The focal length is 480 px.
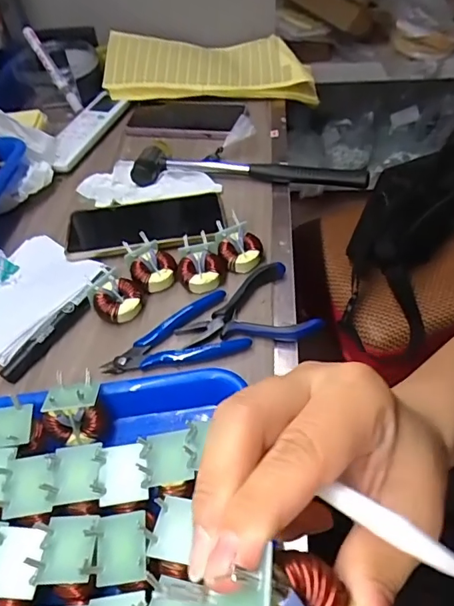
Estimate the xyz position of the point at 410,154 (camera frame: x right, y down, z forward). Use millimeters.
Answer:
(581, -470, 1505)

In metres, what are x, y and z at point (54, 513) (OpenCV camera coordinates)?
(-0.102, 0.125, 0.286)

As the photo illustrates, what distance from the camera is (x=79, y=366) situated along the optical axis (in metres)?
0.400

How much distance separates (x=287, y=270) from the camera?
449 millimetres

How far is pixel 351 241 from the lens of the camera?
0.718m

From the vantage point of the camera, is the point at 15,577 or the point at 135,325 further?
the point at 135,325

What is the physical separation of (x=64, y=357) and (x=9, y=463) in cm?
11.7

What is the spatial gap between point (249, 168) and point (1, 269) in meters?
0.283

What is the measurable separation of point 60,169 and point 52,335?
0.260 meters

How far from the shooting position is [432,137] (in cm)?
146.8

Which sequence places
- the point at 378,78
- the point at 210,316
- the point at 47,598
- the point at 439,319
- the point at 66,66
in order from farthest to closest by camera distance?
1. the point at 378,78
2. the point at 66,66
3. the point at 439,319
4. the point at 210,316
5. the point at 47,598

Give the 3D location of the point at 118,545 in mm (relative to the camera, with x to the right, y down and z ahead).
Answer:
(-61, 137, 270)

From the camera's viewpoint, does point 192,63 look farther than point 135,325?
Yes

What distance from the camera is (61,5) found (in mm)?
731

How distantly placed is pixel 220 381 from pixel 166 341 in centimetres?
7.8

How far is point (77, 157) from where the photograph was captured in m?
0.598

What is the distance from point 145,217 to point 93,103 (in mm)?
260

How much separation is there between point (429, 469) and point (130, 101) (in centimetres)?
66.6

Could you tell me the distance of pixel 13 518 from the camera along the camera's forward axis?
28.6 centimetres

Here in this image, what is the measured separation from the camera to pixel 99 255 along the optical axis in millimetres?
488

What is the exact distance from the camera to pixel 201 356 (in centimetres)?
39.2

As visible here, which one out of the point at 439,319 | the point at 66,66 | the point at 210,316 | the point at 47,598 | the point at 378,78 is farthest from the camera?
the point at 378,78

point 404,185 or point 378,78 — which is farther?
point 378,78
